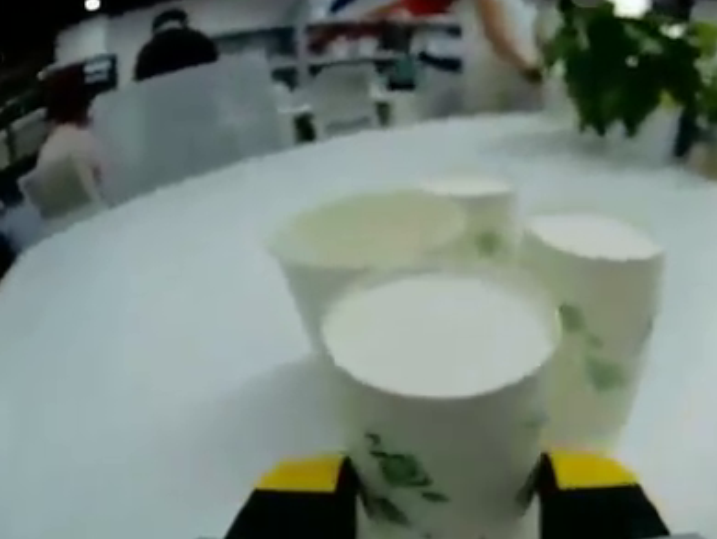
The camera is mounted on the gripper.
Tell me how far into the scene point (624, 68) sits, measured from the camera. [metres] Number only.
0.435
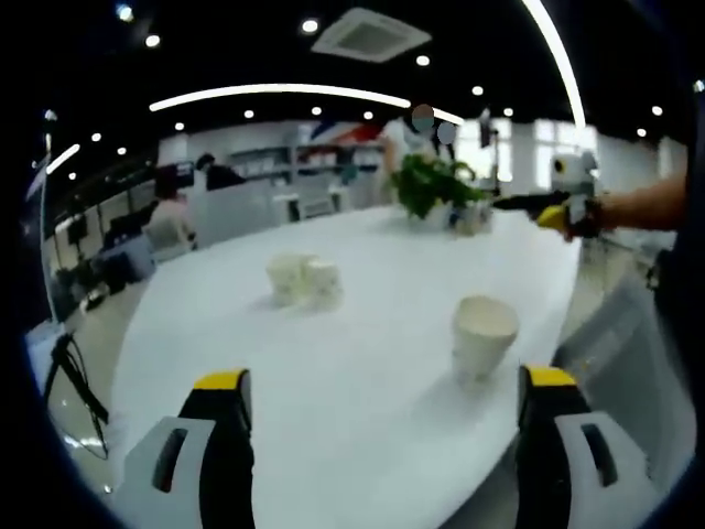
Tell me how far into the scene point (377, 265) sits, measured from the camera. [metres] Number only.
0.596
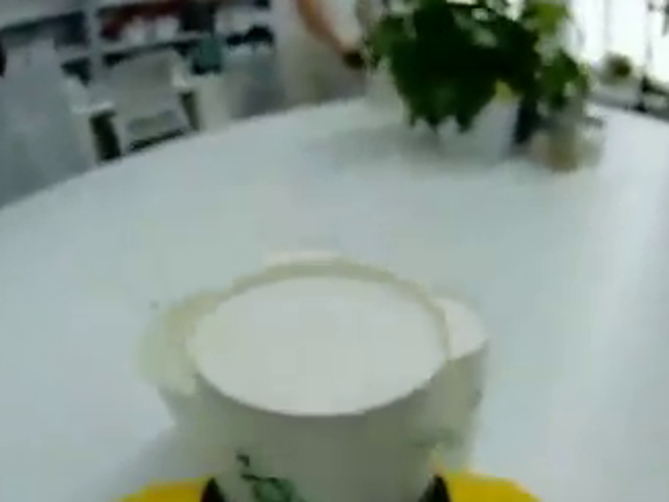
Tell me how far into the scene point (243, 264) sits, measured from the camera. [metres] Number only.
0.397
